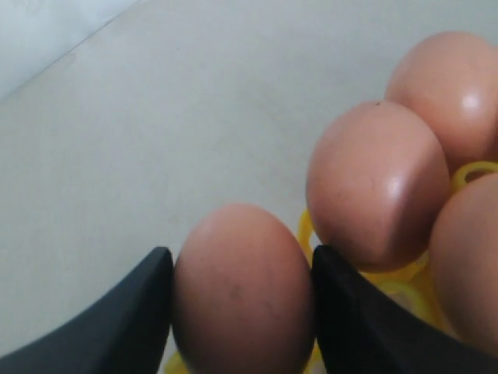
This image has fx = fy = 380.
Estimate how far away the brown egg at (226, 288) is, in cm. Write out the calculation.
Physical span ≈ 3.7 cm
Edge pixels: (173, 288), (312, 288)
Span in the image = 312 - 173 = 139 px
Depth = focal length · physical span / span in the image = 380 · 3.7 / 139 = 10.1 cm
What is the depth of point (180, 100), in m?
0.34
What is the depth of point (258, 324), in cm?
9.0
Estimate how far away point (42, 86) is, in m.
0.54
